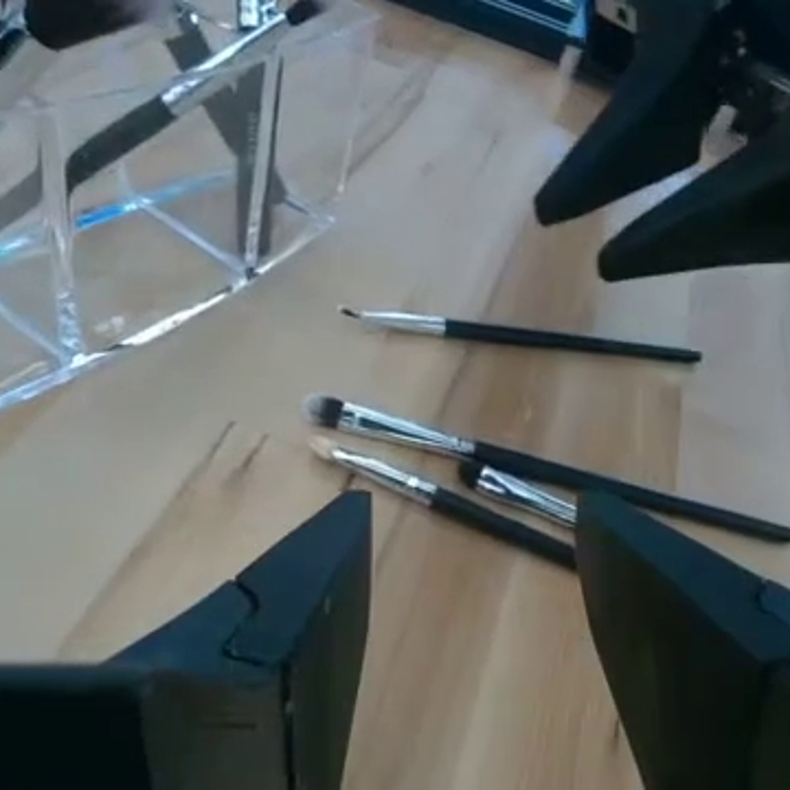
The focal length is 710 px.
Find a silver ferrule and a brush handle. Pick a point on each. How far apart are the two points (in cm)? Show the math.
Silver ferrule: at (363, 420), depth ≈ 21.1 cm
Brush handle: at (538, 470), depth ≈ 21.2 cm
Gap in the image plane ≈ 5.4 cm
Depth gap = 21.2 − 21.1 = 0.1 cm
Distance = √(gap in the image plane² + depth gap²) = √(5.4² + 0.1²) = 5.4 cm
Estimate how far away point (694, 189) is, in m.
0.19
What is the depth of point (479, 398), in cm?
23.3
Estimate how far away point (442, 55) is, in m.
0.44
